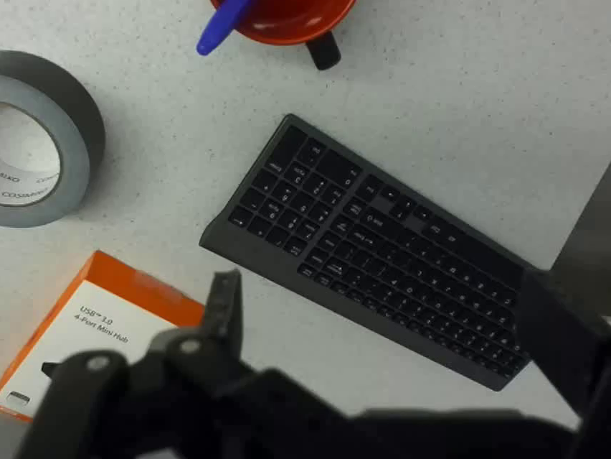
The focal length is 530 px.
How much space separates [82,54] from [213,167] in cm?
12.6

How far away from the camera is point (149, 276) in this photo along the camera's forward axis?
474mm

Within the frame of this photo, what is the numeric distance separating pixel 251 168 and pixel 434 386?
0.348 metres

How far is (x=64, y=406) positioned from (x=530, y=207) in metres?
0.457

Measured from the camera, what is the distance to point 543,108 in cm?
42.6

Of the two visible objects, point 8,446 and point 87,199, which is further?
point 8,446

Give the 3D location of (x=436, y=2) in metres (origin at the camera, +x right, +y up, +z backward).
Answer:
(0.091, 0.159, -0.373)

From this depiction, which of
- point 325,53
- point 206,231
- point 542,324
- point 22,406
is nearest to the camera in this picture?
point 542,324

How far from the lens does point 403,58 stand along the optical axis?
0.392 metres

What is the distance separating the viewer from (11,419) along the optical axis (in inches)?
22.29

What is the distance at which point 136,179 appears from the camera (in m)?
0.422

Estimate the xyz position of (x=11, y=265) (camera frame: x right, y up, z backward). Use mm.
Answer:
(-261, -32, -454)

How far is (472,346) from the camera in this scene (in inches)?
21.43

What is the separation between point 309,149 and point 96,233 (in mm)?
198

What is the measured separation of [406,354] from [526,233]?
176 millimetres

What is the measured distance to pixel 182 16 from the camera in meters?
0.358

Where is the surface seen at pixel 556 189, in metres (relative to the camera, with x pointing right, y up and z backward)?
(0.217, 0.035, -0.469)

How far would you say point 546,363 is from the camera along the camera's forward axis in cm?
14.8

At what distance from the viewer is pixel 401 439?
0.090m

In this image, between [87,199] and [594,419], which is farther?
[87,199]

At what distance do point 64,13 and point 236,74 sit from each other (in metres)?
0.123

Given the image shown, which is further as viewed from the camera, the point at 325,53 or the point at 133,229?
the point at 133,229

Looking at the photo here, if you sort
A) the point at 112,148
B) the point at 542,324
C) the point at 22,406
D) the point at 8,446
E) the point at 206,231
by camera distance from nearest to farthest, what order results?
the point at 542,324, the point at 112,148, the point at 206,231, the point at 22,406, the point at 8,446
